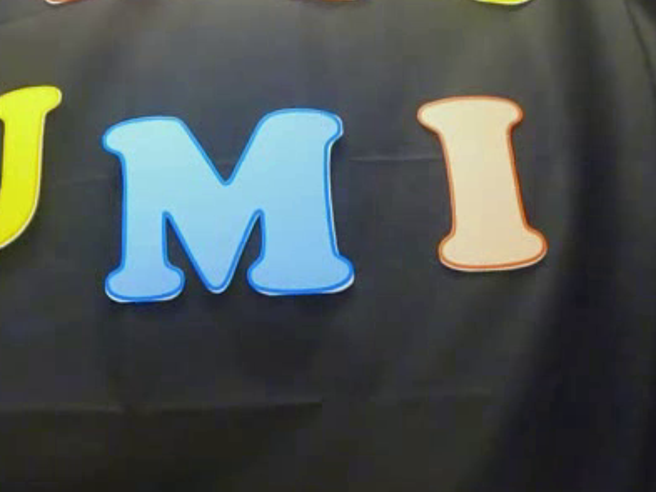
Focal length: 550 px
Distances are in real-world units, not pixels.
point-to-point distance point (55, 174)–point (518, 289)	27.7 in
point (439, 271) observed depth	30.0 in
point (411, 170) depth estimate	30.6 in
